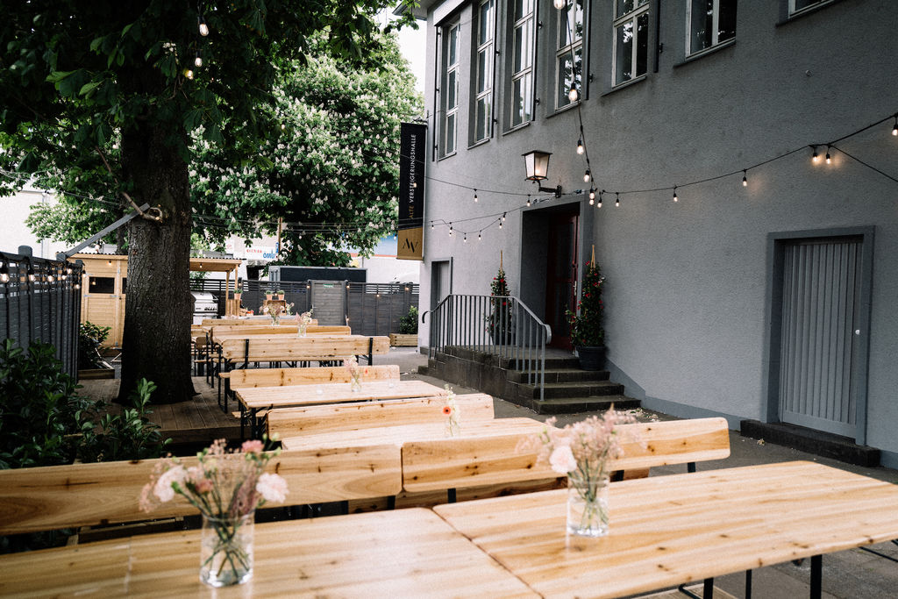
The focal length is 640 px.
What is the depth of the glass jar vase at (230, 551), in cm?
156.5
